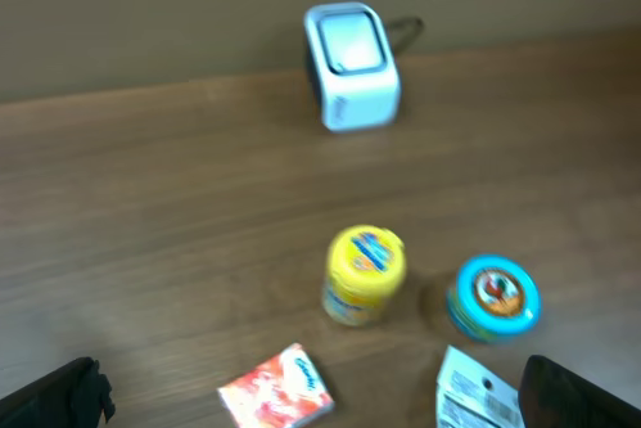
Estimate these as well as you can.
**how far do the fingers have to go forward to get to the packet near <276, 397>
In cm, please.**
15.3 centimeters

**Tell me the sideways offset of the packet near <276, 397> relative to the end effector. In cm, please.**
2.6 centimeters to the left

